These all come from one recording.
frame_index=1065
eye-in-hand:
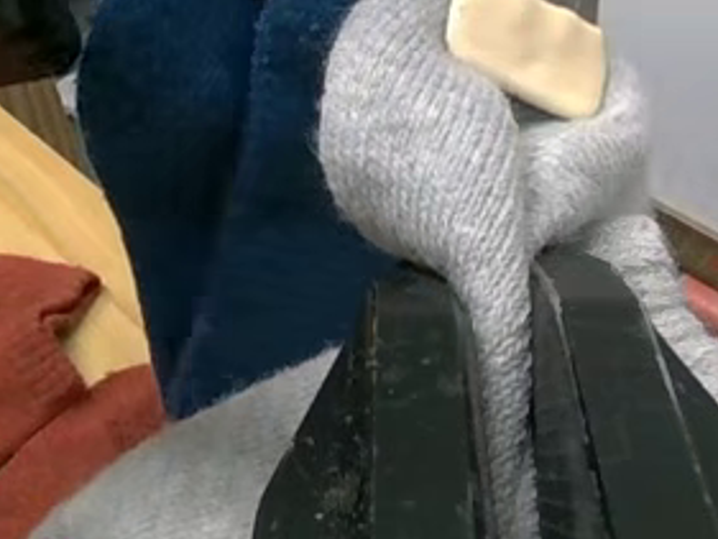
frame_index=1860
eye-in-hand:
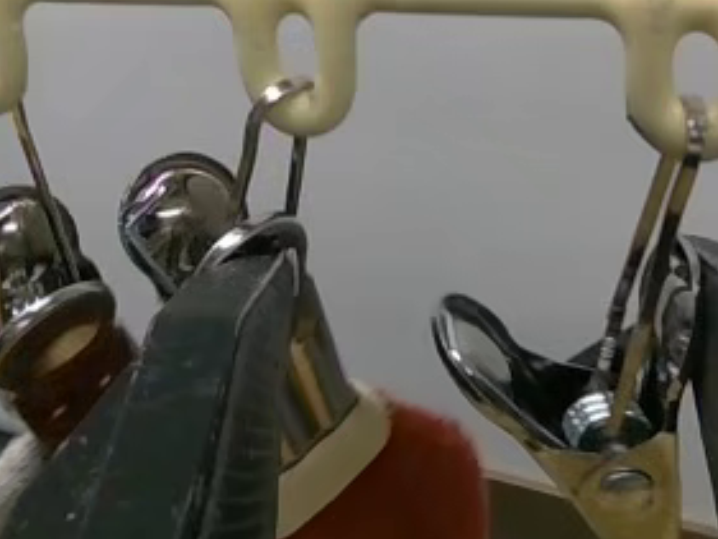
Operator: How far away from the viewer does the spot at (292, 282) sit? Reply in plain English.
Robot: Close to 4.0 inches.
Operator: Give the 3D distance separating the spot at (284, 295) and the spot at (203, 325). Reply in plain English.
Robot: 0.6 inches
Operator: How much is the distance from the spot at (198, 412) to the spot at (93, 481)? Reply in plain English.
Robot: About 0.3 inches, straight-line.
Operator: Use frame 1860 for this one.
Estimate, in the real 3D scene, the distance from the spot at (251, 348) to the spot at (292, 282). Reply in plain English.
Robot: That's roughly 0.8 inches.
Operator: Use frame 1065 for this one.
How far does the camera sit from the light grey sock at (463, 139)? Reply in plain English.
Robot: Looks like 3.5 inches.
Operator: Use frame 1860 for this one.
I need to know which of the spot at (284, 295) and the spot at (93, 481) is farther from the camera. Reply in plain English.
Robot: The spot at (284, 295) lies farther out.
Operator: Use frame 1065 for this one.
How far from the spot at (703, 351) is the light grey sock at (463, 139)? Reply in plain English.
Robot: Estimated: 1.3 inches.
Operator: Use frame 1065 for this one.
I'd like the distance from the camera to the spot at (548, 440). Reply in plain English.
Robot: I'd estimate 2.9 inches.
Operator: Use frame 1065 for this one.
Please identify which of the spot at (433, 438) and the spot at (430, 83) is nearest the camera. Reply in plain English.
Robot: The spot at (433, 438) is closest.
